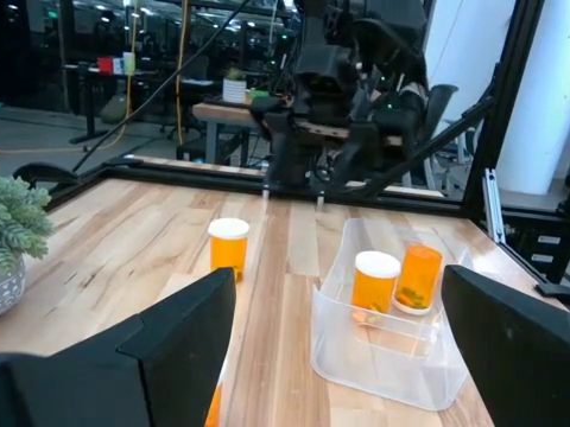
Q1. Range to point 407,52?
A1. Roughly 0.397 m.

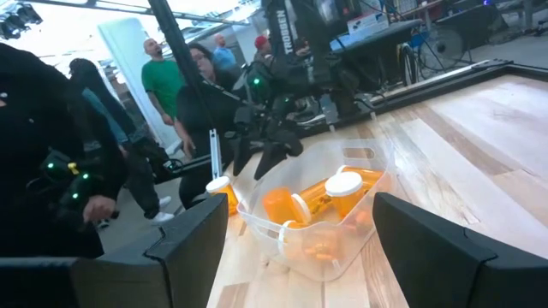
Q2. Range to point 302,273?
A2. Roughly 0.319 m.

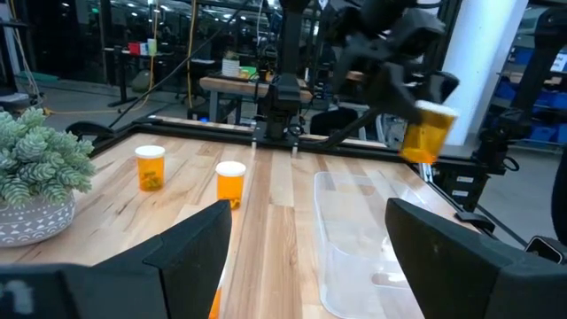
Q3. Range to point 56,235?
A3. Roughly 0.359 m.

